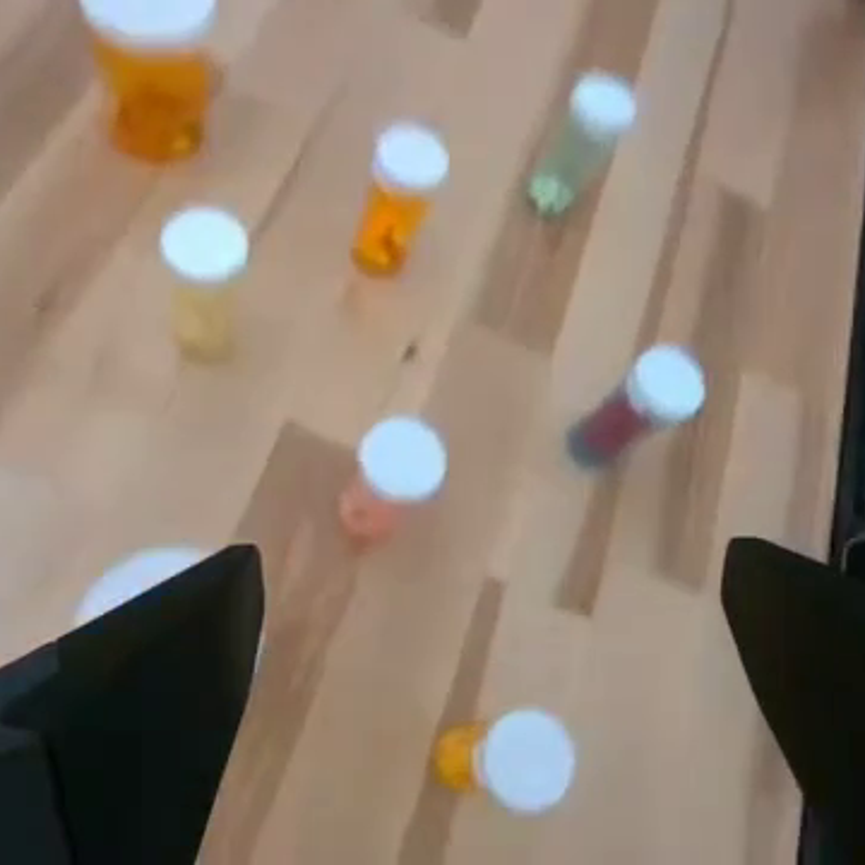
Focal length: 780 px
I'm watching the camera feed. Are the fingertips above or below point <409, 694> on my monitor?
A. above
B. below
A.
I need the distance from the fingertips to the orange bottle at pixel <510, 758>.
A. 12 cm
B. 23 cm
A.
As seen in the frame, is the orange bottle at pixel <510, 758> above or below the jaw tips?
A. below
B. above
A.
